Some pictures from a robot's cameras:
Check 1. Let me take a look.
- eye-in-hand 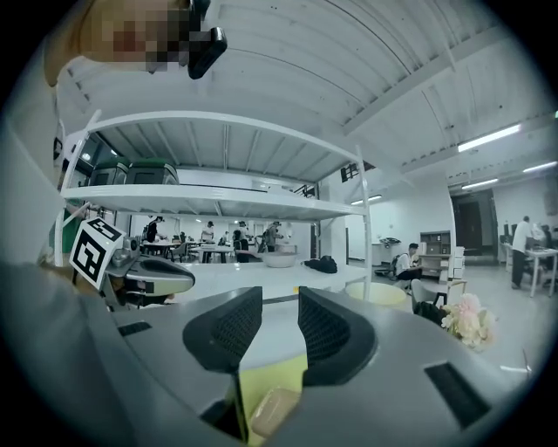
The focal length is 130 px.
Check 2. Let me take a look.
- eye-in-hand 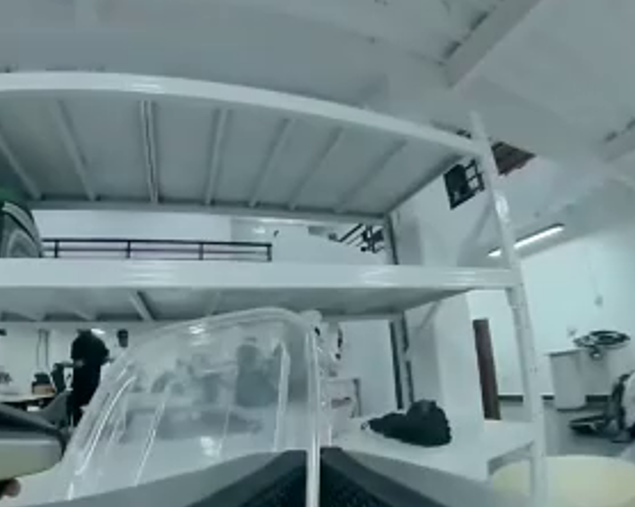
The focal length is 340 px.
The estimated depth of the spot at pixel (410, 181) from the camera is 4 ft.
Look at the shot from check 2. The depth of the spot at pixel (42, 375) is 14 ft.
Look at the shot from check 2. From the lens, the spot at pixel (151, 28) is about 4 ft away.
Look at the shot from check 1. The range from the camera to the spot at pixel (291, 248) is 13 ft.
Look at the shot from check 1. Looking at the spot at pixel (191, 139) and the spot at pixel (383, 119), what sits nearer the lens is the spot at pixel (191, 139).
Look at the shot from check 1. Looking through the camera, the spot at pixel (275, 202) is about 2 ft away.
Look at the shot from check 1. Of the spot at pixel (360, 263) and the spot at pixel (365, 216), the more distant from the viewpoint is the spot at pixel (360, 263).
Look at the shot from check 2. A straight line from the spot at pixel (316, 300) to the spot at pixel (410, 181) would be 2 ft long.
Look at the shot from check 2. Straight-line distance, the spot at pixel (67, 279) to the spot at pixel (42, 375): 18 ft.
